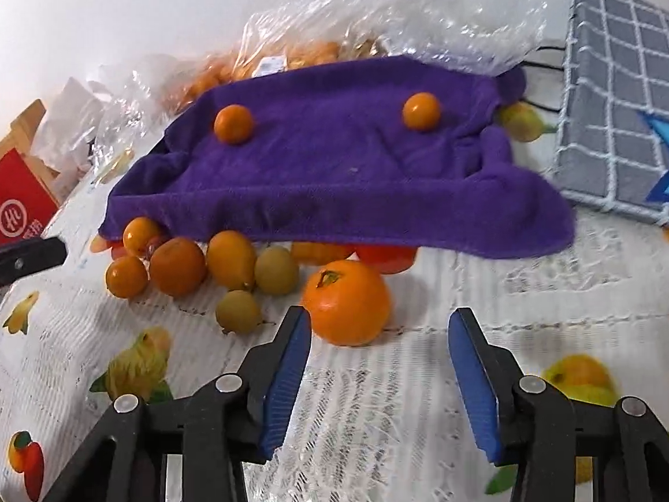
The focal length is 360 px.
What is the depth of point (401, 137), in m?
0.283
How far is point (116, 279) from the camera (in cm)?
20.8
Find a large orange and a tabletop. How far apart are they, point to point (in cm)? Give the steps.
Large orange: at (347, 300), depth ≈ 15.6 cm
Tabletop: at (401, 439), depth ≈ 13.5 cm
Offset in the image plane ≈ 6.4 cm
Depth offset = 15.6 - 13.5 = 2.1 cm
Total distance = √(offset in the image plane² + depth offset²) = √(6.4² + 2.1²) = 6.7 cm
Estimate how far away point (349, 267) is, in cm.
16.7
